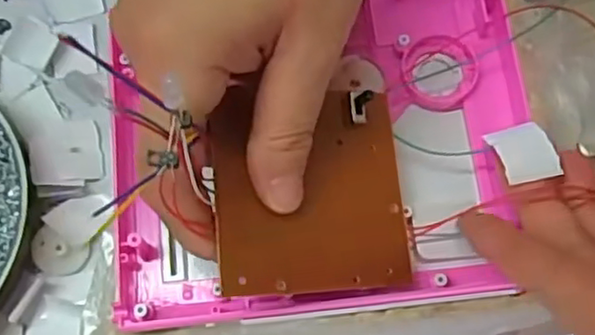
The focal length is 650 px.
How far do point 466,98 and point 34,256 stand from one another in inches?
7.66

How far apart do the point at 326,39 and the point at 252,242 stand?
0.237ft

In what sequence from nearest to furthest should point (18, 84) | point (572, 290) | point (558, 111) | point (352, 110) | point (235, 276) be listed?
point (572, 290)
point (235, 276)
point (352, 110)
point (558, 111)
point (18, 84)

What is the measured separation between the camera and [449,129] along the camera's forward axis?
0.887 feet

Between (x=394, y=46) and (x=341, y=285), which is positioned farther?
(x=394, y=46)

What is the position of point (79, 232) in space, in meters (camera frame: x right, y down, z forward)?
(-0.093, 0.028, 0.278)

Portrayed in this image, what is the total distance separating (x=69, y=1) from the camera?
1.069 ft

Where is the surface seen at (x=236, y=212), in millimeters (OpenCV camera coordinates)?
(-21, 15, 221)

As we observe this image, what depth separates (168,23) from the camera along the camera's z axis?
0.183m

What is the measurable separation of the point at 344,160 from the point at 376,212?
2.3cm

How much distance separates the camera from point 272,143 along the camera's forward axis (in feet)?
0.692

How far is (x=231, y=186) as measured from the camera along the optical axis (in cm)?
22.1

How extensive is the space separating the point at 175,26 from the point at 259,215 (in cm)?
7.3

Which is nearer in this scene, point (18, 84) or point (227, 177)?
point (227, 177)

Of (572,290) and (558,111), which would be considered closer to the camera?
(572,290)

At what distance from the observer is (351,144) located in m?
0.245

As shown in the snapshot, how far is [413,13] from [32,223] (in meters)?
0.186

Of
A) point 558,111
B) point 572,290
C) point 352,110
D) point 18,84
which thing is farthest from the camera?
point 18,84

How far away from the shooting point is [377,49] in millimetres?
278

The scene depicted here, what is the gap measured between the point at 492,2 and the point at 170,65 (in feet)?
0.505

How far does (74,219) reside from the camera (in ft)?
0.917

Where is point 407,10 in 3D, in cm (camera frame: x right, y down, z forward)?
(4.7, -6.7, 28.3)

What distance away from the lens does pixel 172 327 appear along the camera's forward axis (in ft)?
0.766
